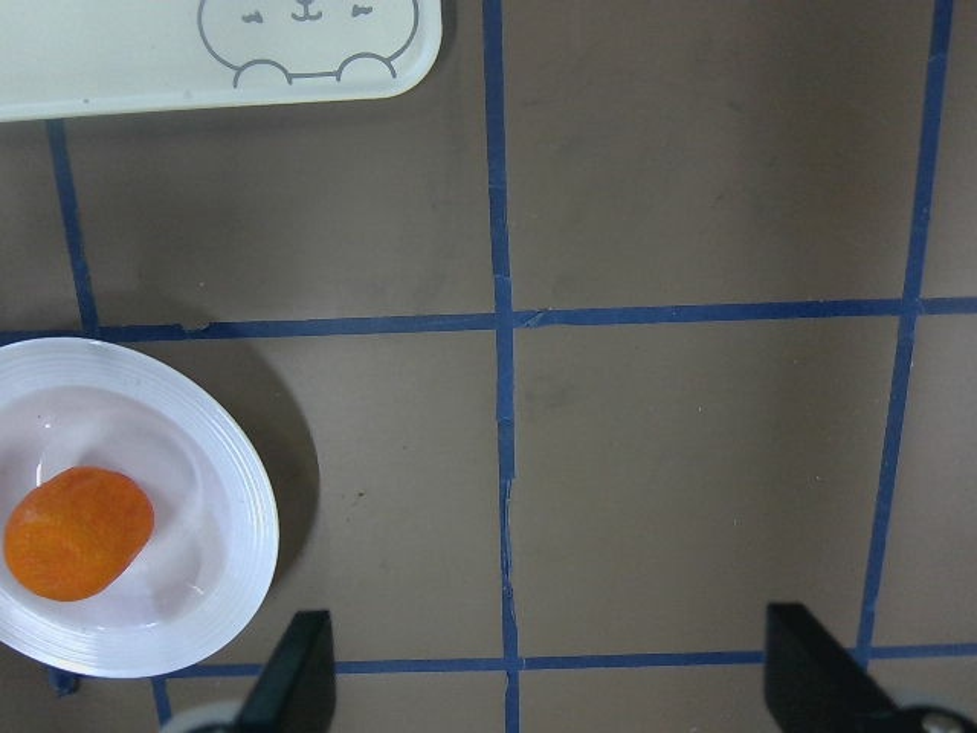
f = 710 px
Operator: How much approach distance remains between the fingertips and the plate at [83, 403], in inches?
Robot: 10.1 inches more.
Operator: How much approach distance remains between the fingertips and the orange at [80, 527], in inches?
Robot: 8.7 inches more.
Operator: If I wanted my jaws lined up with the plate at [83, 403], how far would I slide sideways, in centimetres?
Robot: Around 25.3 centimetres left.
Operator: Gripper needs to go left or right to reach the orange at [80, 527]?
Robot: Left.
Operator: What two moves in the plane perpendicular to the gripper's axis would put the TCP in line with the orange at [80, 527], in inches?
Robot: It's 9.3 inches left and 2.0 inches down.
